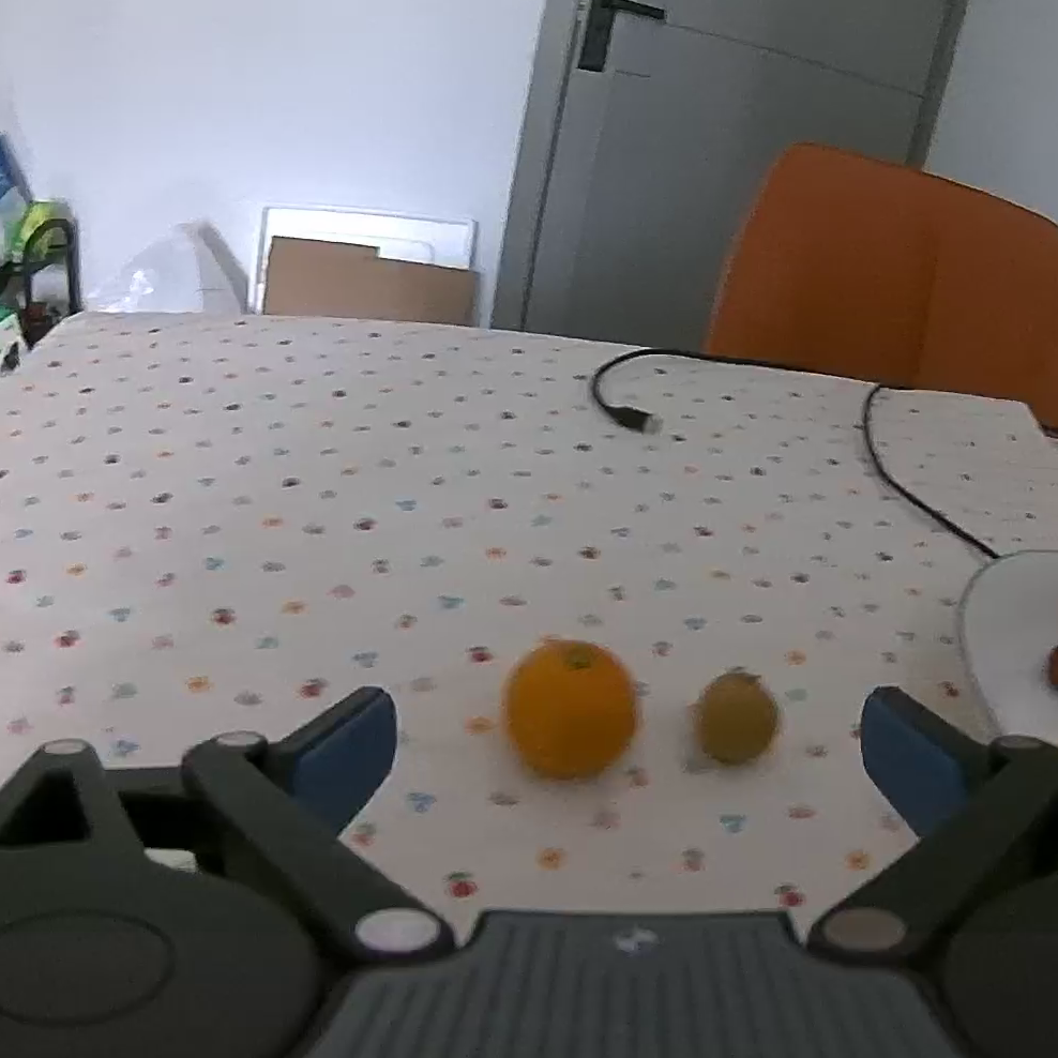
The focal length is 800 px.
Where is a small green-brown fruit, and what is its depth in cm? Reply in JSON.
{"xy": [735, 718], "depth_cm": 23.5}
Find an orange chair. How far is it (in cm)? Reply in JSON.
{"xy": [920, 287], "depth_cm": 74.5}
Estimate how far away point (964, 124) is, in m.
1.469
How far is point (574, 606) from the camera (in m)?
0.290
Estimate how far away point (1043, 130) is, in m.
1.222
